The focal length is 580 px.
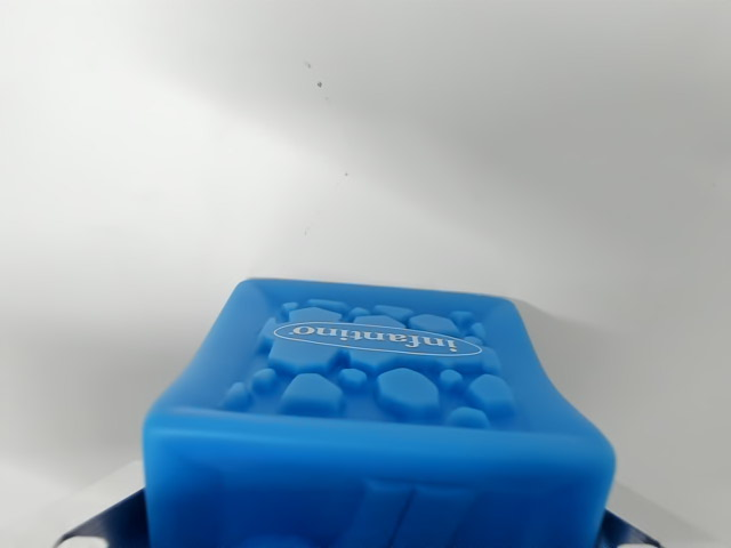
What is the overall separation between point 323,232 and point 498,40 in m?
0.05

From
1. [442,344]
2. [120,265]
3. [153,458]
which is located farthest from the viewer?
[120,265]

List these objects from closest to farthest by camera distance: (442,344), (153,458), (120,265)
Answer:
(153,458) → (442,344) → (120,265)

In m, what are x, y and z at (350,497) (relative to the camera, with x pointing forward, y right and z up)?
(0.071, -0.003, -0.027)

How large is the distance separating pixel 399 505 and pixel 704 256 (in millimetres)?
79

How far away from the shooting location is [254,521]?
73 mm

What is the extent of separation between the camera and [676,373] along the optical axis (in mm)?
119

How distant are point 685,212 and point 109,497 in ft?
0.36

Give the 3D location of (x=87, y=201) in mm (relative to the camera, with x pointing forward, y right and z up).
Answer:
(110, -54, 14)

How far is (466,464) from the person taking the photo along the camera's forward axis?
69 mm

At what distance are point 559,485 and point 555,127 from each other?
0.06 m

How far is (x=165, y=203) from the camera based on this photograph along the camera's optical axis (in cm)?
10.9

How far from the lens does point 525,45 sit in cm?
10.1

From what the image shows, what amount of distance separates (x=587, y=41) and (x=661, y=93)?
1.6 centimetres

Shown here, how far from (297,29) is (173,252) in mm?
48

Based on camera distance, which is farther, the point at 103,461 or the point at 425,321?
the point at 103,461

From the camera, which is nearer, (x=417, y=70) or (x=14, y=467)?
(x=417, y=70)

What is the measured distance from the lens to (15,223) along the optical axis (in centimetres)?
11.1

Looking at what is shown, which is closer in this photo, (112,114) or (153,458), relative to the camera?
(153,458)

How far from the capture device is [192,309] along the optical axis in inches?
4.55

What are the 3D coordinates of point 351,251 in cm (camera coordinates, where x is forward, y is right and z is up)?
(11.2, -0.5, 0.5)

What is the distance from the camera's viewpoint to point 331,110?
0.343 feet

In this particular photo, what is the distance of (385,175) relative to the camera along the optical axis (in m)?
0.11
